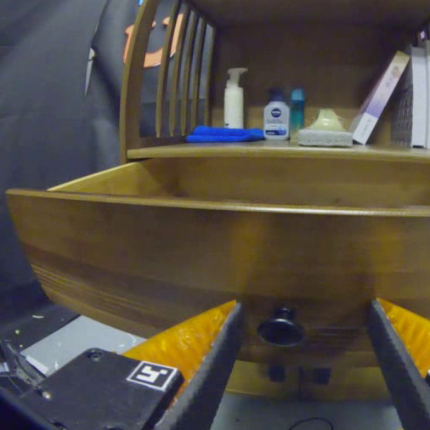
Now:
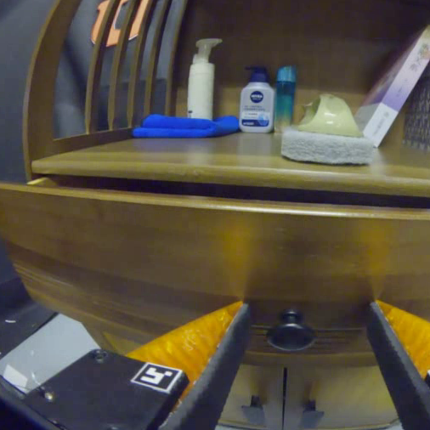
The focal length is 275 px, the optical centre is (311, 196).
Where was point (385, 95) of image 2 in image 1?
[368, 107]
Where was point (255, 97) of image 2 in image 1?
[275, 113]
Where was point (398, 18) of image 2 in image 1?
[379, 45]
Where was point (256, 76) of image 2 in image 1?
[274, 97]
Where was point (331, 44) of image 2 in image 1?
[330, 69]
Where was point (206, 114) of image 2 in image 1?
[239, 126]
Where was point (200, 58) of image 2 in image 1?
[232, 83]
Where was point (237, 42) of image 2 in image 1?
[258, 70]
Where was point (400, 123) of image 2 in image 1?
[386, 128]
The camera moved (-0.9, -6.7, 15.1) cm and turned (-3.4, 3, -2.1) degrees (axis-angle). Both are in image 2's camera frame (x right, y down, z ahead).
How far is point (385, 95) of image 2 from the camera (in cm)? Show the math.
In image 1: (368, 107)
Lens distortion: too large to triangulate
Depth ≈ 33.4 cm
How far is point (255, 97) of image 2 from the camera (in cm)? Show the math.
In image 1: (275, 113)
Lens distortion: too large to triangulate
Depth ≈ 44.3 cm
